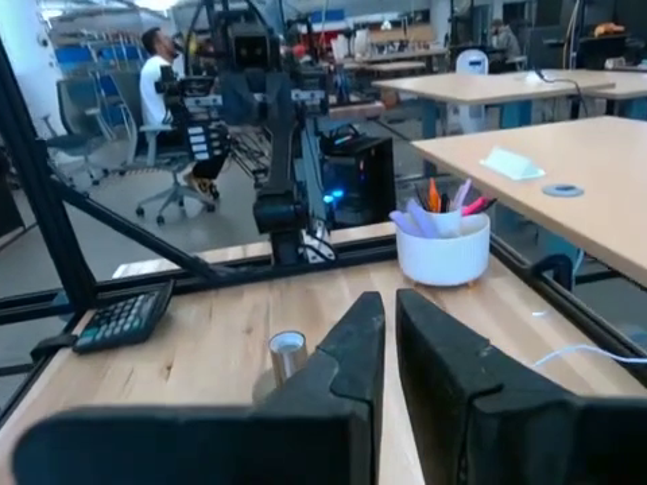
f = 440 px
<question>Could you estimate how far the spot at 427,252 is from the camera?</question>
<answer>In this image, the depth of the spot at 427,252 is roughly 65.4cm.</answer>
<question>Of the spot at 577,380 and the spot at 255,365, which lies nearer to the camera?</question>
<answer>Checking the spot at 577,380 against the spot at 255,365, the one with less depth is the spot at 577,380.</answer>
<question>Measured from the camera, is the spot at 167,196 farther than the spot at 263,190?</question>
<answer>Yes</answer>
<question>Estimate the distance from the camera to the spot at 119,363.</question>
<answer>The image puts the spot at 119,363 at a depth of 62.8cm.</answer>
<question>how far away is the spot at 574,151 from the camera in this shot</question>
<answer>From the look of it, the spot at 574,151 is 105.8cm from the camera.</answer>
